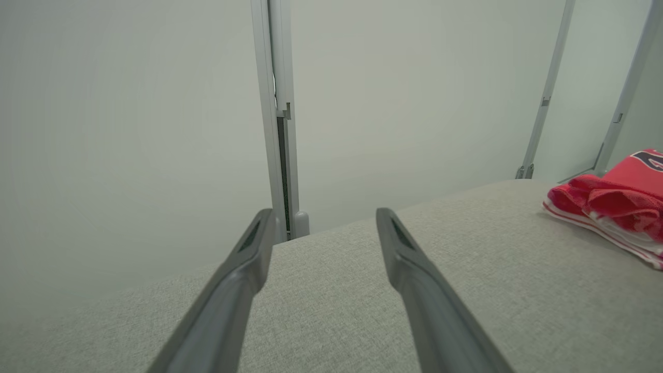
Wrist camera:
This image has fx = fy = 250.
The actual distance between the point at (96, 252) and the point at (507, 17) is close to 123 cm.
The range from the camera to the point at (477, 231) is 34 cm.
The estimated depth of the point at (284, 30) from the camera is 50 cm.
